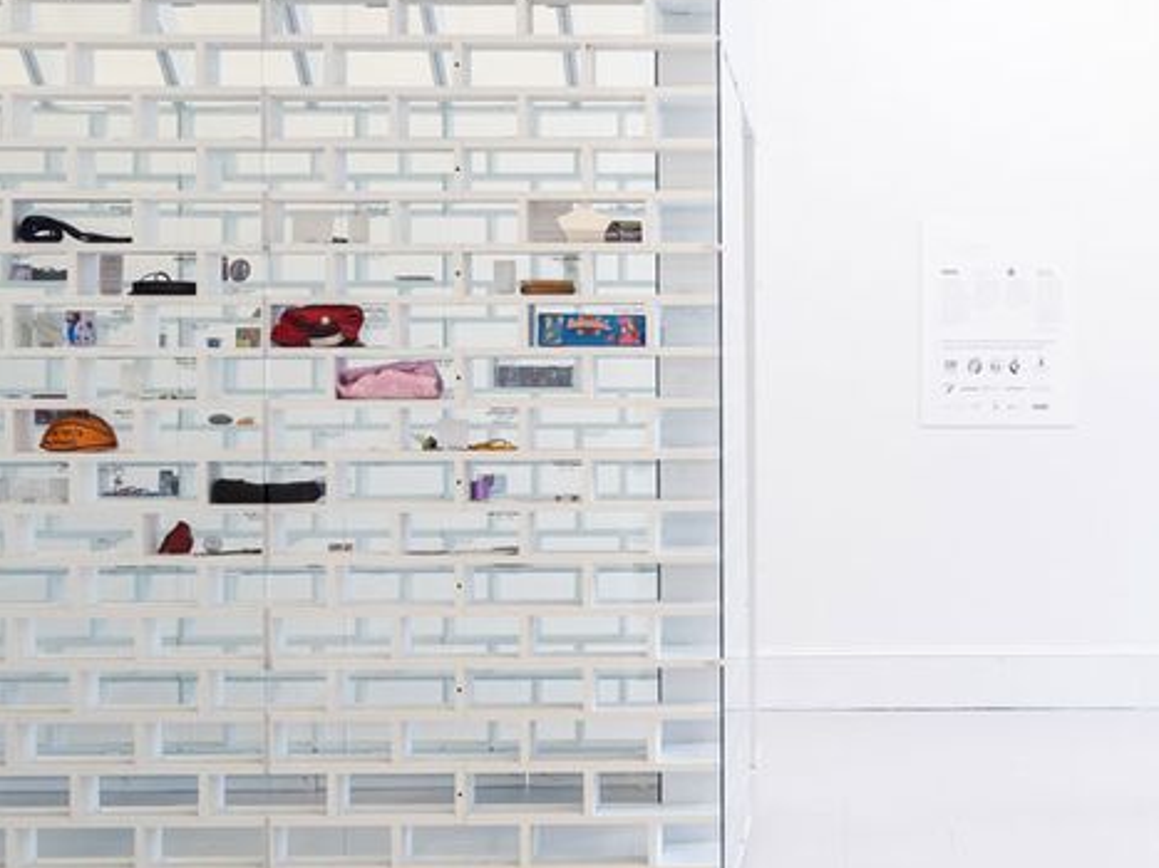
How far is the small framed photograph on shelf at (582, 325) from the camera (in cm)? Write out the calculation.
Edge pixels: (529, 327), (650, 327)
True span ≈ 28.0 cm
Span in the image = 650 − 529 = 121 px
Focal length ≈ 2060 px
Depth = focal length × true span / span in the image = 2060 × 28.0 / 121 = 476.7 cm
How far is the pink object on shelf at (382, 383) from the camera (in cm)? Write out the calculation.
Edge pixels: (334, 380), (444, 381)
True span ≈ 25.3 cm
Span in the image = √((444 − 334)² + (381 − 380)²) = 110 px
Depth = focal length × true span / span in the image = 2060 × 25.3 / 110 = 473.8 cm
